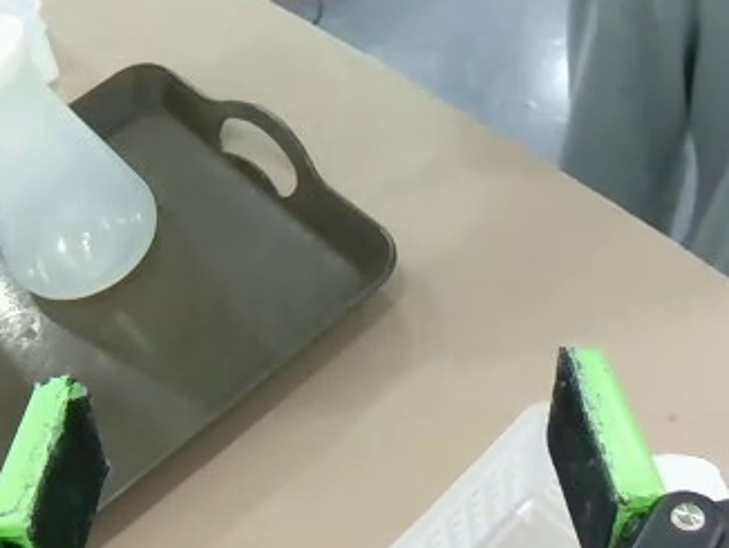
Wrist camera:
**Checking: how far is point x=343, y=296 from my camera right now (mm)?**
It's about 473 mm away.

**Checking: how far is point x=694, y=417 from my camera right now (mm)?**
It's about 402 mm away.

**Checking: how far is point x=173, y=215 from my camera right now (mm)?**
It's about 524 mm away.

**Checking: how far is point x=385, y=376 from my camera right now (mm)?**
It's about 442 mm away.

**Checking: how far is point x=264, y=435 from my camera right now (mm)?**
It's about 430 mm away.

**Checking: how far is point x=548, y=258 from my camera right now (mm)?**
It's about 472 mm away.

